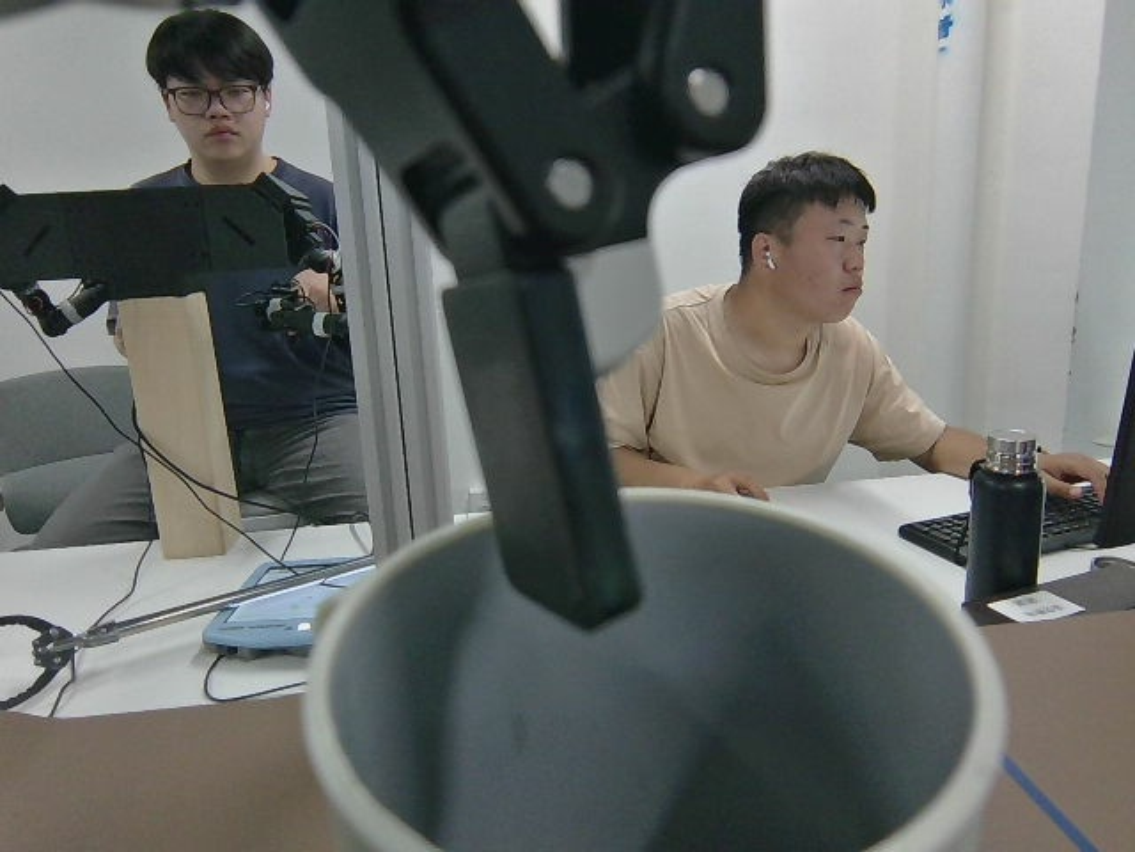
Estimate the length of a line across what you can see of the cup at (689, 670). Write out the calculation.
True size ≈ 8.8 cm
Edge pixels: (311, 670), (995, 670)
Apparent size = 995 - 311 = 684 px
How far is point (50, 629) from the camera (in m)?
0.92
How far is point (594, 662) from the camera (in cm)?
13.6
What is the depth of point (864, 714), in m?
0.12
